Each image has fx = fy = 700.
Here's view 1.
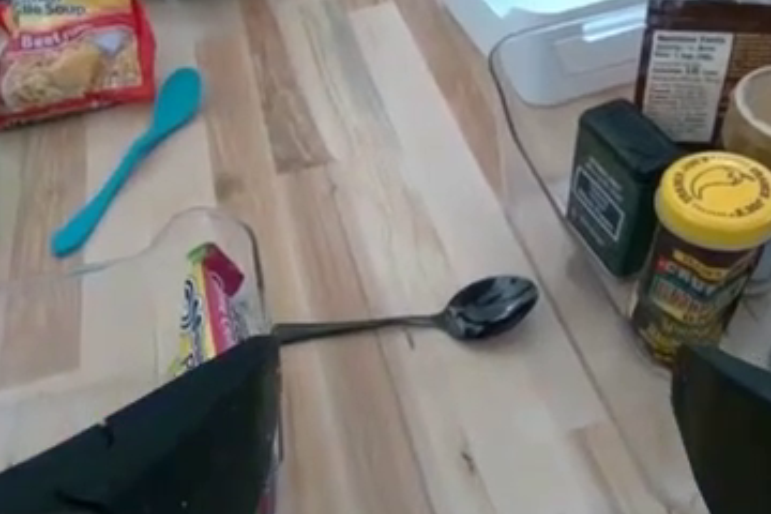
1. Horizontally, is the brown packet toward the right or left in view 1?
right
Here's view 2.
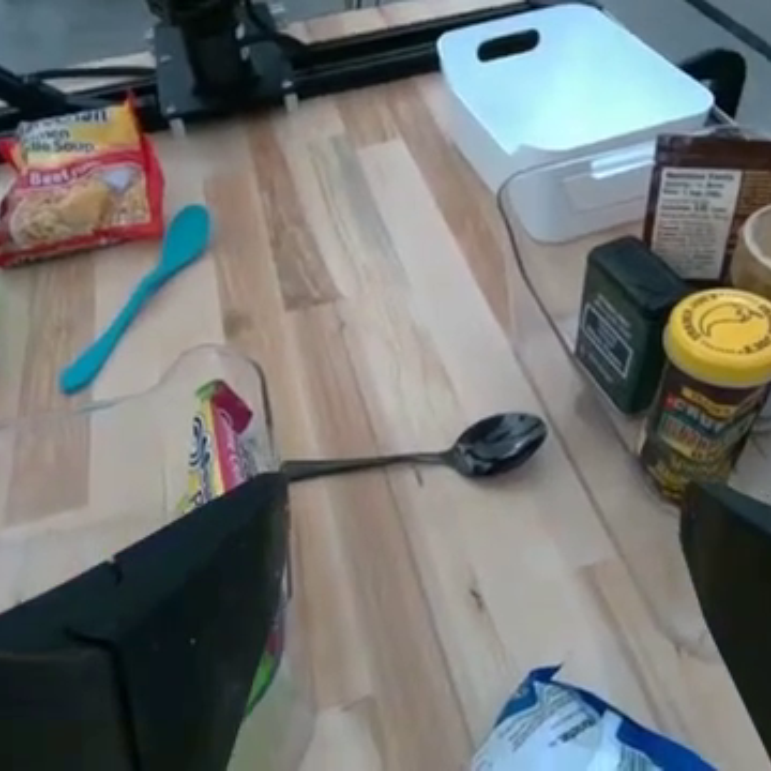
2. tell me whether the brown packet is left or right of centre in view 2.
right
